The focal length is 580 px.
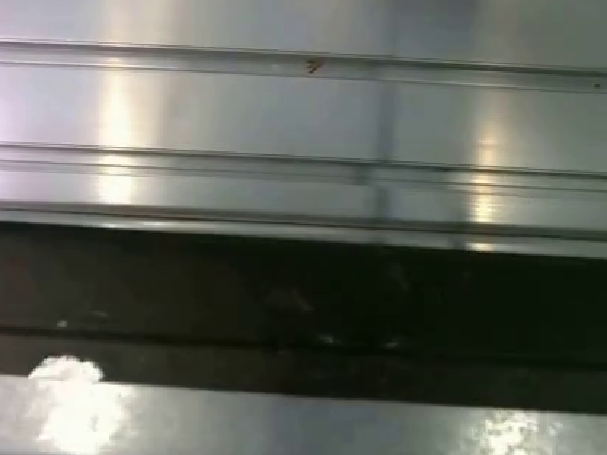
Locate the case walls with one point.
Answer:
[261,432]

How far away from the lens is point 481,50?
225 millimetres

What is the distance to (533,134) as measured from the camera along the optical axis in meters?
0.225

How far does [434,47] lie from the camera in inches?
8.83

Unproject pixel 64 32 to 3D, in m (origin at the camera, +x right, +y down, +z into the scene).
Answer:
(-0.090, -0.073, 0.211)

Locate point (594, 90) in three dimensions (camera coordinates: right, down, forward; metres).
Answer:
(0.110, -0.052, 0.228)

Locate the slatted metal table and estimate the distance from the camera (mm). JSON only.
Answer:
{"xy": [261, 76], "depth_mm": 220}

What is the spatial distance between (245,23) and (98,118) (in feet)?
0.217

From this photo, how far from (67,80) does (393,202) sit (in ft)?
0.432

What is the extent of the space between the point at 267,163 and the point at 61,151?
3.06 inches

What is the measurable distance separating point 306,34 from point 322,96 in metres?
0.024

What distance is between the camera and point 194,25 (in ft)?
0.712

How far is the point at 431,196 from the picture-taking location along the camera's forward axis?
0.224 metres

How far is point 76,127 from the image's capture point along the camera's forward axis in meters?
0.212

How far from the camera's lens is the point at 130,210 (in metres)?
0.216

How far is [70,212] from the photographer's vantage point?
0.214m
